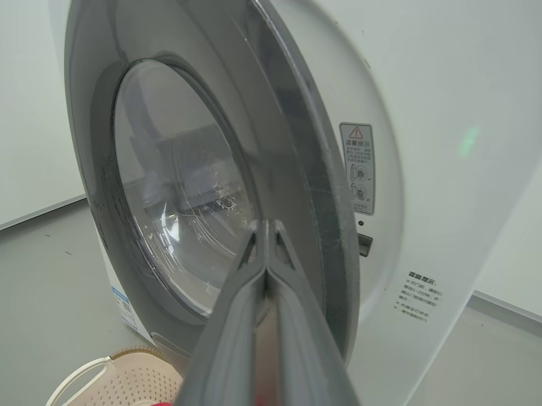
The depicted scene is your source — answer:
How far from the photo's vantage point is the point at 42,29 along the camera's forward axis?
2.687 ft

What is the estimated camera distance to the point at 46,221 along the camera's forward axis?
3.428ft

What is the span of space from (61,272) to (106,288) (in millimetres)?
182

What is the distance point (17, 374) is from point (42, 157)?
0.712 m

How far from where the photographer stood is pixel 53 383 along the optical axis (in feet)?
1.645

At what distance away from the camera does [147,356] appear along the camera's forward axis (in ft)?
1.491

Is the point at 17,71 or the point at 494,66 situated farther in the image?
the point at 17,71

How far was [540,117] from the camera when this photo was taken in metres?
0.160

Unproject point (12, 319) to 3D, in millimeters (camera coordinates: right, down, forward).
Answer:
(-653, 293, 629)

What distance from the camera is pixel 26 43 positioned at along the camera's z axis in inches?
31.29

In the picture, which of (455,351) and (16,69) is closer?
(455,351)

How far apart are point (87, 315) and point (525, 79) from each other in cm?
87.6

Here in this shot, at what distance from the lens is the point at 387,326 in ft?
0.849

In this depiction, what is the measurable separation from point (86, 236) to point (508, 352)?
1.343m

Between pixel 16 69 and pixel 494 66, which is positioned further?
pixel 16 69

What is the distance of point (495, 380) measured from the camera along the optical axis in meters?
0.609

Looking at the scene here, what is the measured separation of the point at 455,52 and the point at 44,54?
112.6 centimetres

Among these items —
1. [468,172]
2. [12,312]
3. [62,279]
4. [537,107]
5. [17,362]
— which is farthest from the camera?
[62,279]

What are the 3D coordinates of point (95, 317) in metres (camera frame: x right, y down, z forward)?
(-0.450, 0.293, 0.665)

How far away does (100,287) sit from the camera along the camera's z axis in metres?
0.761

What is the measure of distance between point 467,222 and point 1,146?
117.7 cm

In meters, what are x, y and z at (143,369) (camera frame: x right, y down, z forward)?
(-0.226, 0.295, 0.459)

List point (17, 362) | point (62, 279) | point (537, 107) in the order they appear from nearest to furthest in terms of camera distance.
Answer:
point (537, 107), point (17, 362), point (62, 279)
